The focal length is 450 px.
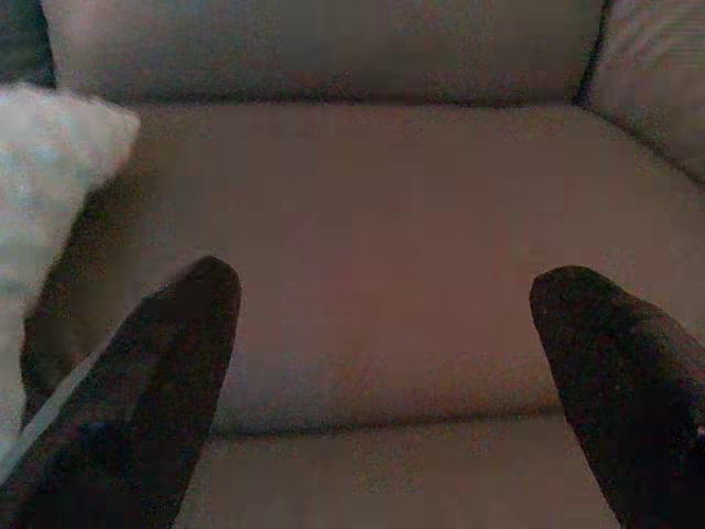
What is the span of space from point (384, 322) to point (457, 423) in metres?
0.069

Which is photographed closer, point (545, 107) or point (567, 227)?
point (567, 227)

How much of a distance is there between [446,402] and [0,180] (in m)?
0.238

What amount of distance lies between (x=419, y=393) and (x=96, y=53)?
0.394 metres

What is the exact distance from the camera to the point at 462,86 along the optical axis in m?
0.454

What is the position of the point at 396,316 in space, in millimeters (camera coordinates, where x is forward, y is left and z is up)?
(267, -26, -32)

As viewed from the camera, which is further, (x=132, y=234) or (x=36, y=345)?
(x=132, y=234)

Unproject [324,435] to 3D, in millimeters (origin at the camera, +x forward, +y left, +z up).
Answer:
(230, 14, -89)

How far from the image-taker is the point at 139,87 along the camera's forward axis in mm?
406

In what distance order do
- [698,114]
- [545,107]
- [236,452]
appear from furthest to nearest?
[545,107] > [698,114] > [236,452]

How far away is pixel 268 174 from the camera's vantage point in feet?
1.115

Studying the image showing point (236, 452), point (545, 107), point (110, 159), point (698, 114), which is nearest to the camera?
point (236, 452)

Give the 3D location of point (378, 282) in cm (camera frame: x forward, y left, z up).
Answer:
(28.0, -1.6, -1.3)

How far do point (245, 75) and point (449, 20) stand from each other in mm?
199

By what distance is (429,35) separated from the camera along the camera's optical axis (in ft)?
1.372

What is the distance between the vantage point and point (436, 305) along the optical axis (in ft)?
0.902

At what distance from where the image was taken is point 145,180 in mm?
316

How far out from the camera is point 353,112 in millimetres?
425

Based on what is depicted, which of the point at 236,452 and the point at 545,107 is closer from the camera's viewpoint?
the point at 236,452

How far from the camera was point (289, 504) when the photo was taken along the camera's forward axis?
0.632 feet

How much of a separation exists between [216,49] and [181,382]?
399 millimetres

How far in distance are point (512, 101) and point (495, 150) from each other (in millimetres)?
108

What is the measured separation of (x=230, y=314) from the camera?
9.4 centimetres
